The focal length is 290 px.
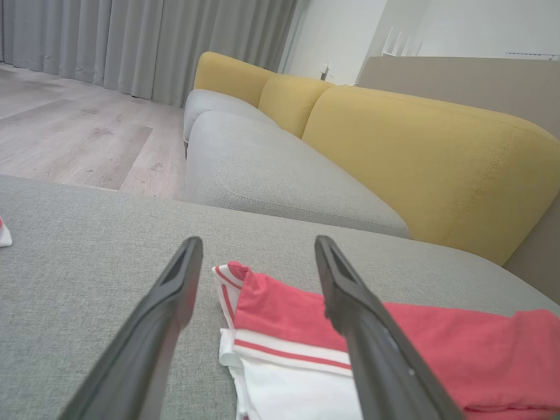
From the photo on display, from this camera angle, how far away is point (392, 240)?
520mm

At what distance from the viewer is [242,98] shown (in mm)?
2663

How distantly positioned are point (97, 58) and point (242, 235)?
3595 mm

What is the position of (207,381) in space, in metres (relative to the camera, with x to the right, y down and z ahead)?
(-0.044, 0.106, 0.167)

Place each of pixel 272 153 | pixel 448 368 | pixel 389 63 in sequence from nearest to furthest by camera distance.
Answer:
pixel 448 368 < pixel 272 153 < pixel 389 63

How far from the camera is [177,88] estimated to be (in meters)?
3.274

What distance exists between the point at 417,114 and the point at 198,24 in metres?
3.031

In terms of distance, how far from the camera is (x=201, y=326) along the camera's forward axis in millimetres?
200

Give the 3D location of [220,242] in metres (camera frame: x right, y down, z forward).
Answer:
(-0.065, 0.036, 0.308)

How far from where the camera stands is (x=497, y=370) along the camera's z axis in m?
0.254

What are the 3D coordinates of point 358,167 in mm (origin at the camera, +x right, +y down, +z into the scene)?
(299, -162, 1135)

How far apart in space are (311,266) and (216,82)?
8.739 ft

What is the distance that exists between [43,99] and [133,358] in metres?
2.655

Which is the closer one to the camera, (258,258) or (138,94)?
(258,258)

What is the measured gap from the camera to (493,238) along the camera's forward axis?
0.788 m

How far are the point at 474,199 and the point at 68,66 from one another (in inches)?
149.43

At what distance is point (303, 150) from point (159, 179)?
27.48 inches

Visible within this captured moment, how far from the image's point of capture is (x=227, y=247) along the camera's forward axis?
305mm

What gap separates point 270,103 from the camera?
2.361 metres

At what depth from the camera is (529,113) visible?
0.914 m

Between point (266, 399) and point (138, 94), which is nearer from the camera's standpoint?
point (266, 399)

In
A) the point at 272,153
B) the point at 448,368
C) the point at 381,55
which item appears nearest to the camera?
the point at 448,368

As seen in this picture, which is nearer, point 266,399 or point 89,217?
point 266,399
